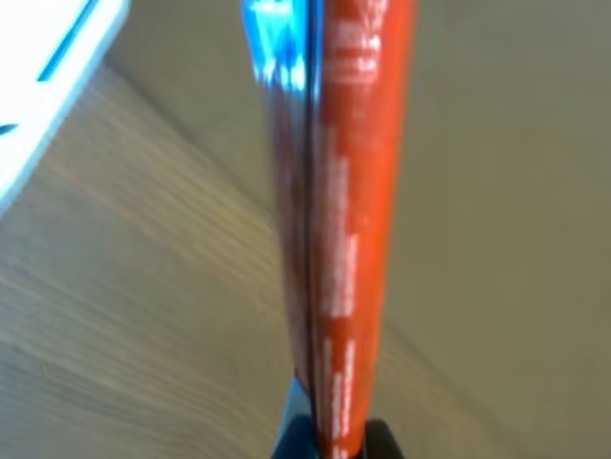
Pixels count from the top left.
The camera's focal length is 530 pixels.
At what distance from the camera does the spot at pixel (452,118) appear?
Somewhere near 287 mm.
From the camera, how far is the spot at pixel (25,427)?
Approximately 215 mm.
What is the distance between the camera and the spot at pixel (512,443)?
Around 602 mm.
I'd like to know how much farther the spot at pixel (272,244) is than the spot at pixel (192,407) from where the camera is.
Around 82 mm, I think.
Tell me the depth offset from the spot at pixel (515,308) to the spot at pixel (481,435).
by 133 mm
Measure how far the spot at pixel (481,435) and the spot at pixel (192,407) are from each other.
They're about 385 mm apart.
